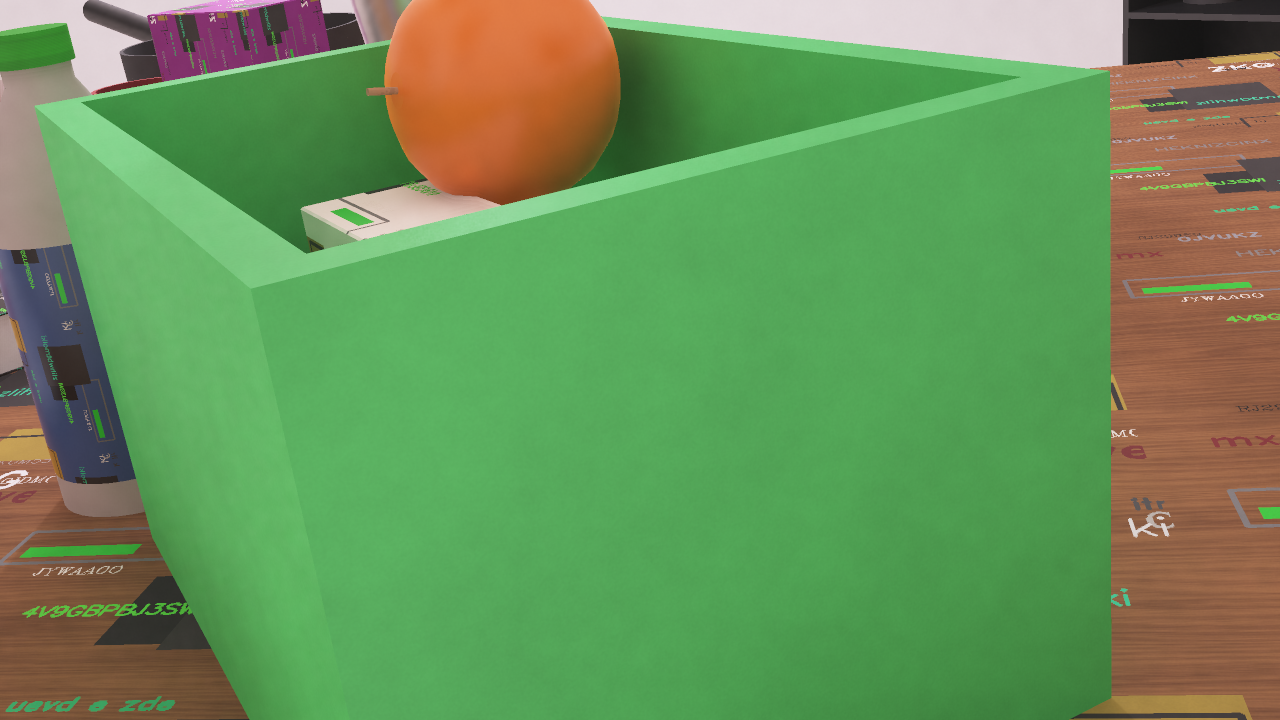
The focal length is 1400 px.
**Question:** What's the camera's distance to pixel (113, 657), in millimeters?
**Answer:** 465 mm

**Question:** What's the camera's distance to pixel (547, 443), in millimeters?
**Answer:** 274 mm

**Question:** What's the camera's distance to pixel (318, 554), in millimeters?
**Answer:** 256 mm

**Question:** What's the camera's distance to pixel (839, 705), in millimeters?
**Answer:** 331 mm

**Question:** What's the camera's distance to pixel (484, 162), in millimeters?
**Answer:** 452 mm

